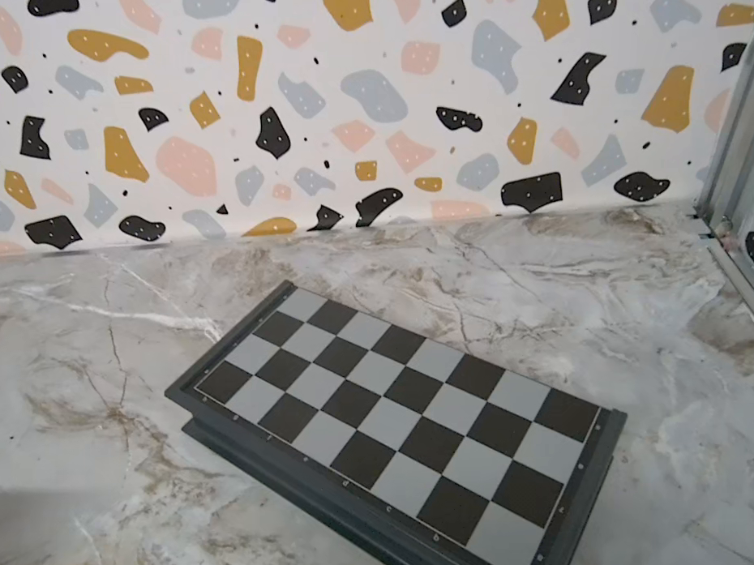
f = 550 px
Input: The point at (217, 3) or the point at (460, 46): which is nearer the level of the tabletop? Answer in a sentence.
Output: The one that's lower is the point at (460, 46).
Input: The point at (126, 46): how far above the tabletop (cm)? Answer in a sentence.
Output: Measured up from the tabletop, the point at (126, 46) is at 16.0 cm.
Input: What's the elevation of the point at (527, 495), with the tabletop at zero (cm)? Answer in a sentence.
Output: Relative to the tabletop, the height of the point at (527, 495) is 3.8 cm.
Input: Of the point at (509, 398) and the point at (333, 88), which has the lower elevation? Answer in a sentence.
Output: The one that's lower is the point at (509, 398).
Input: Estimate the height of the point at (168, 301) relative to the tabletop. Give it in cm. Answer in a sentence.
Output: Measured up from the tabletop, the point at (168, 301) is at 0.0 cm.
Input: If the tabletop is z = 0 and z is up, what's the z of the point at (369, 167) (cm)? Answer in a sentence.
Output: The point at (369, 167) is 3.9 cm above the tabletop.
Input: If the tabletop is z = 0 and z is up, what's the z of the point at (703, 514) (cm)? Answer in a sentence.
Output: The point at (703, 514) is 0.0 cm above the tabletop.
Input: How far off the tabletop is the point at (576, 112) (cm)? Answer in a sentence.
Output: Measured up from the tabletop, the point at (576, 112) is at 7.1 cm.
